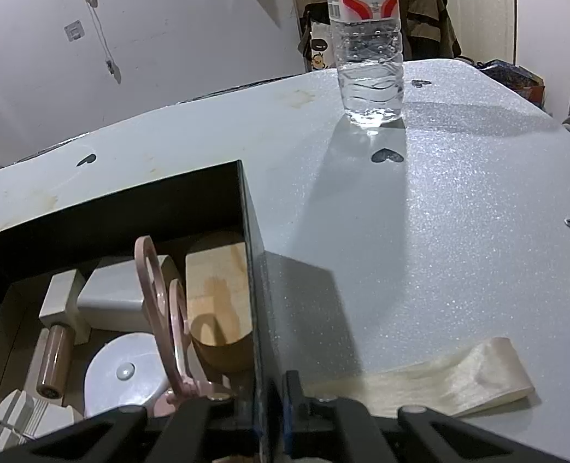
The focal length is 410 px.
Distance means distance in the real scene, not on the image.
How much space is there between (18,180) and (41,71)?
0.847 metres

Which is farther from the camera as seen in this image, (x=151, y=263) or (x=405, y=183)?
(x=405, y=183)

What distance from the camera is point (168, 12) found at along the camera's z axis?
3.432ft

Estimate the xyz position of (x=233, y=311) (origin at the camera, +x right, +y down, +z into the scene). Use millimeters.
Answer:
(-25, 39, 196)

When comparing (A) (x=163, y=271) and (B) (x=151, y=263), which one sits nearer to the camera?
(B) (x=151, y=263)

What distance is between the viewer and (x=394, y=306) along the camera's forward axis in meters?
0.215

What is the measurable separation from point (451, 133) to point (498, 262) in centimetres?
17.1

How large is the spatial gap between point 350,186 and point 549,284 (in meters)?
0.164

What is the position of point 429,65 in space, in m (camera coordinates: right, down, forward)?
(0.200, -0.236, 0.511)

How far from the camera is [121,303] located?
0.210 metres

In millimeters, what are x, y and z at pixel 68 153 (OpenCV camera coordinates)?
(-294, -113, 494)

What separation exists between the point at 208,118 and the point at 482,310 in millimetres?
375

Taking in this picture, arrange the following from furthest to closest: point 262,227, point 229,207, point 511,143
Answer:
point 511,143, point 262,227, point 229,207

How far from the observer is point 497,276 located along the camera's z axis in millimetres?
217

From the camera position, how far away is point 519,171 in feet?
0.968

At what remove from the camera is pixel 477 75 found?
46.8 cm

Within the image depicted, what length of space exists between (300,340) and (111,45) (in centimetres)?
119.7

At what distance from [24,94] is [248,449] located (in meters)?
1.417

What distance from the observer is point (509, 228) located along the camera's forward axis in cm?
24.7

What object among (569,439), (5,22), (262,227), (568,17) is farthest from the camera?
(568,17)

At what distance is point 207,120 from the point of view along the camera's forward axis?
465mm

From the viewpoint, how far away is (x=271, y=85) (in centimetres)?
52.1

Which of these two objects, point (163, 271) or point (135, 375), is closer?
point (135, 375)
